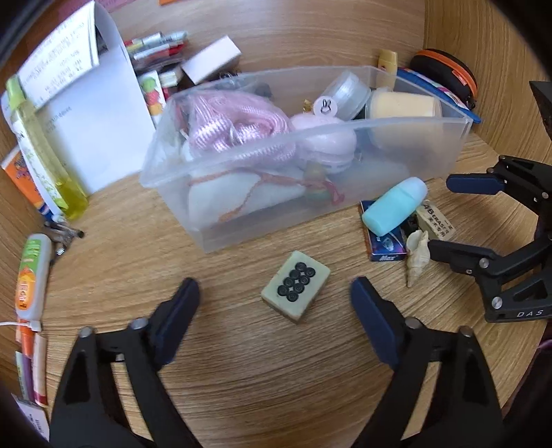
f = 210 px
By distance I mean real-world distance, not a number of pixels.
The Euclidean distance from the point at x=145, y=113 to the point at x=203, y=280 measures 0.19 m.
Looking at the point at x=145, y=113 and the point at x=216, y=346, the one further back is the point at x=145, y=113.
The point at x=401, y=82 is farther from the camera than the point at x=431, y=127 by 0.06 m.
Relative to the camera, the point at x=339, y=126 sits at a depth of 0.09 m.
